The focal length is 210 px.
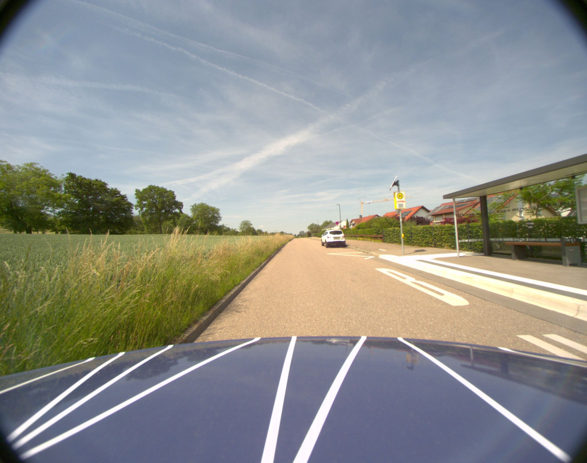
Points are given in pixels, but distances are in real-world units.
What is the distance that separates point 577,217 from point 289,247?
18676mm

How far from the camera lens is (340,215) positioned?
36.6m

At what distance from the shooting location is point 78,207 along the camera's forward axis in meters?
39.3

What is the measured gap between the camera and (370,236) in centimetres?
2334

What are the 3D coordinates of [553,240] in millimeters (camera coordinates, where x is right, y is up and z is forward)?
(8267, -215, 6594)

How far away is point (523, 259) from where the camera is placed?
6.82 m

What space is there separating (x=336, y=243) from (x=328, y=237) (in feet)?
2.86

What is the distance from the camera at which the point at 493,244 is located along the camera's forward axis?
26.3 ft

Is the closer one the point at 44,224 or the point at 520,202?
the point at 520,202

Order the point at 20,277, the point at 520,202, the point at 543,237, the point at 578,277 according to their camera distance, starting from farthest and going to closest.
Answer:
the point at 520,202 → the point at 543,237 → the point at 578,277 → the point at 20,277

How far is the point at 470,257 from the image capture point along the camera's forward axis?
8867 millimetres

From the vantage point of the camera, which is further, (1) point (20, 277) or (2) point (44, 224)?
(2) point (44, 224)

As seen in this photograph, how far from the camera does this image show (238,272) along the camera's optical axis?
21.9ft

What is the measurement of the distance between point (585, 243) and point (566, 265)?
128 cm

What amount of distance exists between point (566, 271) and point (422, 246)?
7.93 m

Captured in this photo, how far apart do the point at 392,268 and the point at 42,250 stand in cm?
1463

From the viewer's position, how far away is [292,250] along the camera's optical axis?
1897 cm

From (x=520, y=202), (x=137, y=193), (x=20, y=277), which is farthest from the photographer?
(x=137, y=193)

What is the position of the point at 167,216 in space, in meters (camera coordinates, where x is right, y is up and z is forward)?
(-48.25, 6.57, 78.25)

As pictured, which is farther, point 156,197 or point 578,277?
point 156,197

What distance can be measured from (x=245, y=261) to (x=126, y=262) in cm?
331

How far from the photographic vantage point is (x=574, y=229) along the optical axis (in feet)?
20.0

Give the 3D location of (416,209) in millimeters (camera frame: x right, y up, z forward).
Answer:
(25753, 5182, 43586)
